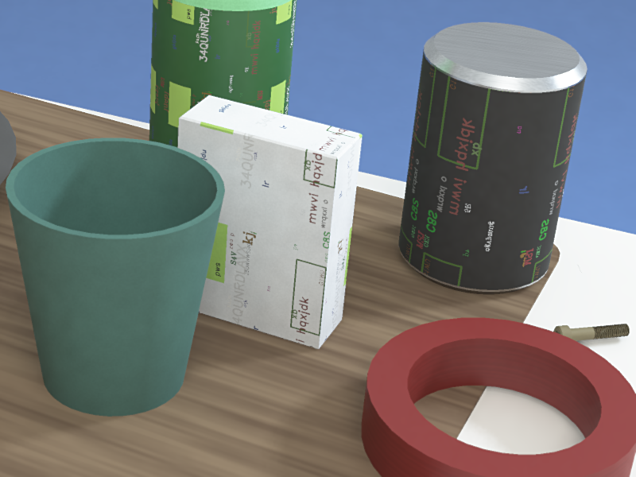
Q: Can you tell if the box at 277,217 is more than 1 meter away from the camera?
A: Nope.
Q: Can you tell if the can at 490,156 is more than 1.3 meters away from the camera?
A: Nope.
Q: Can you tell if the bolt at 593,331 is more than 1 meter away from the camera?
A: Nope.
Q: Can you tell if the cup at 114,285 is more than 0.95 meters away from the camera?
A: Nope.
